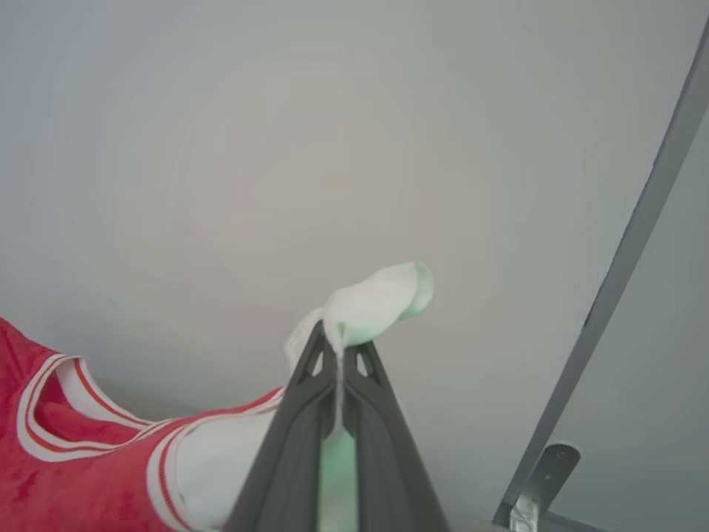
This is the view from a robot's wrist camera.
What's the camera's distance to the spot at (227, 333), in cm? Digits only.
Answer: 48.1
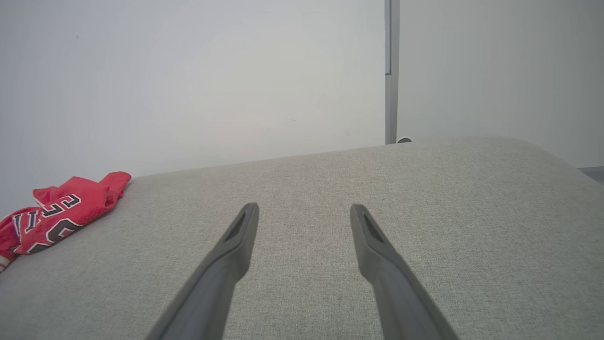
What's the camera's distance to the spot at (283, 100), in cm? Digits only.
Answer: 62.6
